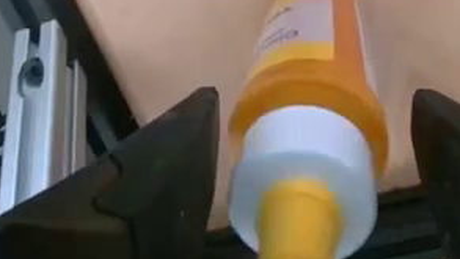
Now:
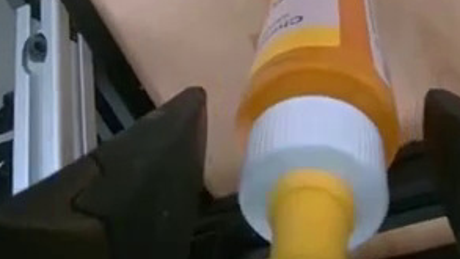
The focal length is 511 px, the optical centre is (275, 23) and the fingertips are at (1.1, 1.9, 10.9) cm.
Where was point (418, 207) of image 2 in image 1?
[394, 256]
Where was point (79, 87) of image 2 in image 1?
[71, 113]
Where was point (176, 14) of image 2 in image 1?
[171, 43]
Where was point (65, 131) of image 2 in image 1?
[55, 156]
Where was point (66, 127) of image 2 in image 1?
[56, 153]
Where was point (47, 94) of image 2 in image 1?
[41, 120]
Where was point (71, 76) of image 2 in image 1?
[65, 103]
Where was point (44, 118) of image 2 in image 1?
[35, 142]
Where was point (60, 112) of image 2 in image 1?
[51, 137]
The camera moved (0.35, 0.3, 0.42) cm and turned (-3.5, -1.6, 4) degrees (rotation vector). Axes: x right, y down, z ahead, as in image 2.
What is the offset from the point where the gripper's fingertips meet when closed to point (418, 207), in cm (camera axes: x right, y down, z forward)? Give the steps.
Match in image 1: (394, 256)
Lens distortion: small
Without the rotation = (394, 256) rotated by (3.5, 1.6, -4) degrees = (421, 212)
Parallax in y = 212 - 207 = 5 px, too small to triangulate
Estimated depth ≈ 18.6 cm
Right of the camera = (x - centre x) * depth / focal length = (418 - 275) * 18.6 / 511 = 5.2 cm
Down from the camera = (y - centre y) * depth / focal length = (207 - 23) * 18.6 / 511 = 6.7 cm
Offset = (right, down, depth) - fingertips = (5.2, 6.7, 18.6) - (1.1, 1.9, 10.9) = (4.1, 4.8, 7.7) cm
Between the fingers? no
